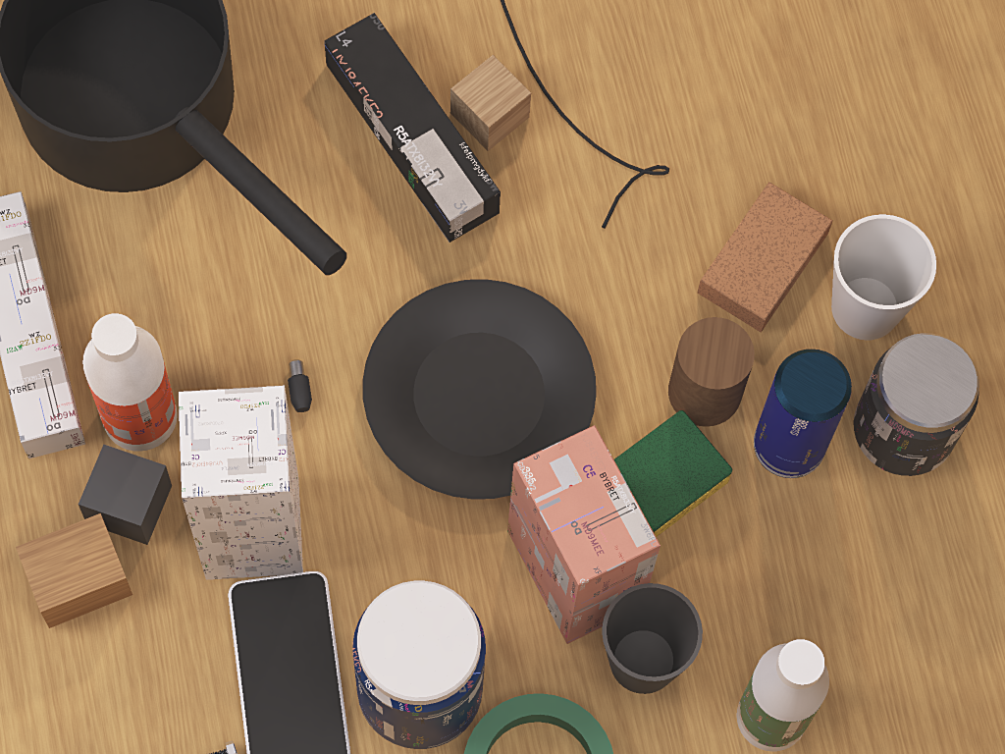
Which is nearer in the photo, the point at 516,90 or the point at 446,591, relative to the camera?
the point at 446,591

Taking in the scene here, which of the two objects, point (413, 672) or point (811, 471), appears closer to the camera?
point (413, 672)

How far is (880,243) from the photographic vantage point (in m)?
1.931

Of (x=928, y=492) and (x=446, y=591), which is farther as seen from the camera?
(x=928, y=492)

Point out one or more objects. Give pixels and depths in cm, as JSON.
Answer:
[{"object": "jar", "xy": [419, 664], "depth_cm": 172.8}, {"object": "box", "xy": [240, 481], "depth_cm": 170.7}]

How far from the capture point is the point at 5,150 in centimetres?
199.9

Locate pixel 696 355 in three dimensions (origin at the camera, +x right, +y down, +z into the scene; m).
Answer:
(0.137, -0.015, 1.869)

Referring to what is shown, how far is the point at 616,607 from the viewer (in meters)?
1.812

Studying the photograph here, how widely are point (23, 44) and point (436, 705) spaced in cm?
62.3

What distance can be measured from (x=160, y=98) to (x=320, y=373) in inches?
10.00

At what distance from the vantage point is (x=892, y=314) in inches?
74.50

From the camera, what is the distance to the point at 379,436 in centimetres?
191.0

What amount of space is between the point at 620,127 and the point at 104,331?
0.462 m

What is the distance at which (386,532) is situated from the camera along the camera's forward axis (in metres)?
1.903

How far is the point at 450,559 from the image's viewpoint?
6.226ft

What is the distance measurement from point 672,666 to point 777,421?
191 millimetres

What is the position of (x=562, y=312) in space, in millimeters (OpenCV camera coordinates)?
(45, -48, 1965)

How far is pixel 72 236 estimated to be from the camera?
1976 mm
